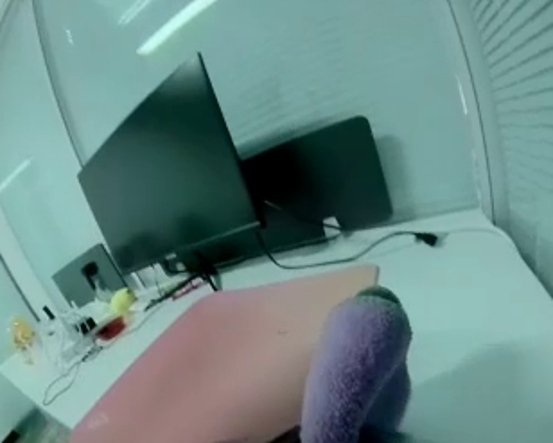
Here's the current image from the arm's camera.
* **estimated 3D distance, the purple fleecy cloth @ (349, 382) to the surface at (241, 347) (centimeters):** 34.2
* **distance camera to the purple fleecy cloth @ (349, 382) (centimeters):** 7.4
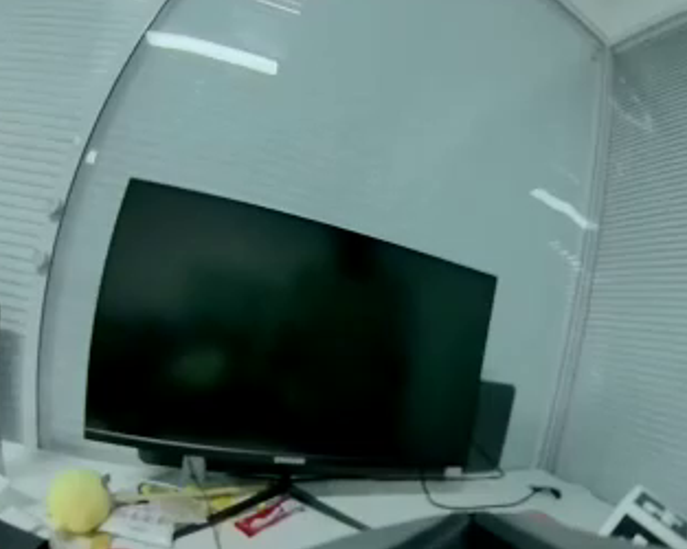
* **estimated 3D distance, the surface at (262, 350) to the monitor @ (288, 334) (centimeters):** 4.6
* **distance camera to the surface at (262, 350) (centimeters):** 51.5
